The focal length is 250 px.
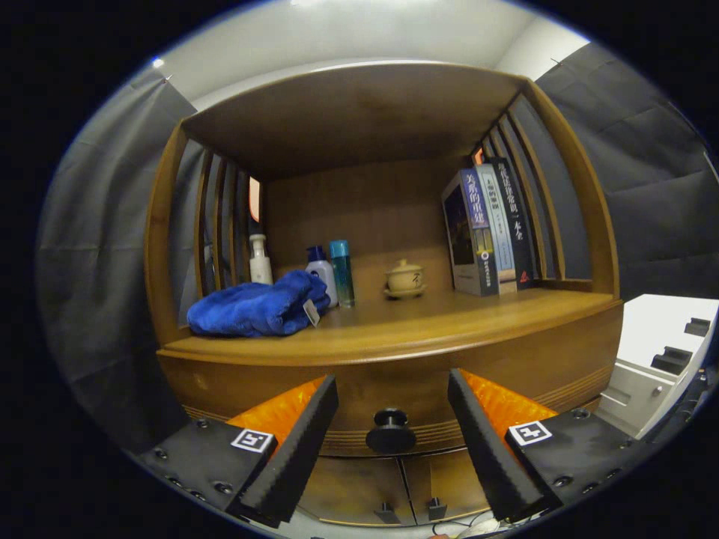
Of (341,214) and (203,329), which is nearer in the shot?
(203,329)

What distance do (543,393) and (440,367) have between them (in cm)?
14.2

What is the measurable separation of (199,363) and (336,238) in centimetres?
46.7

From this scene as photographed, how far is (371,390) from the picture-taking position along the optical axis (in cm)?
19.4

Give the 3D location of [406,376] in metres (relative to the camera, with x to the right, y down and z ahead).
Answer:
(0.039, 0.106, 0.192)

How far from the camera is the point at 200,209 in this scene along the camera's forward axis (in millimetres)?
357

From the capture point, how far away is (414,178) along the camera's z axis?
1.957 feet

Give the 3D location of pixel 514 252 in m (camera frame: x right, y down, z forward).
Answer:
(0.268, -0.037, 0.367)

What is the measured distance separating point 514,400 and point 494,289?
13.00 inches

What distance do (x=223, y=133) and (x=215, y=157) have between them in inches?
3.13

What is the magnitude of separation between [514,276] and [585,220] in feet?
0.606

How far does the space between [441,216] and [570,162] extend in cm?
38.8

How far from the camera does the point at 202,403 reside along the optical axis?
22.5 centimetres

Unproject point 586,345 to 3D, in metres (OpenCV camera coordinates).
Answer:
(0.255, 0.098, 0.174)

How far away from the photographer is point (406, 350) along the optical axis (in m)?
0.200

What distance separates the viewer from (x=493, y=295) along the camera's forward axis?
1.223ft

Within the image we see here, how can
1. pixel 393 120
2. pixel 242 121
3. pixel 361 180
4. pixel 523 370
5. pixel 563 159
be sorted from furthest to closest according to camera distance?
pixel 361 180, pixel 393 120, pixel 242 121, pixel 563 159, pixel 523 370

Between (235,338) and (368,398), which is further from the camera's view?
(235,338)

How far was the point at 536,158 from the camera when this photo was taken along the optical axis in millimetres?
292

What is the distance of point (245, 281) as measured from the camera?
0.496m

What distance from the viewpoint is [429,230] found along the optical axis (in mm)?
587

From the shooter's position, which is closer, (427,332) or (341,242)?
(427,332)

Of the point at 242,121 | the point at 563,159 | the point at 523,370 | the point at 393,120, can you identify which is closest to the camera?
the point at 523,370
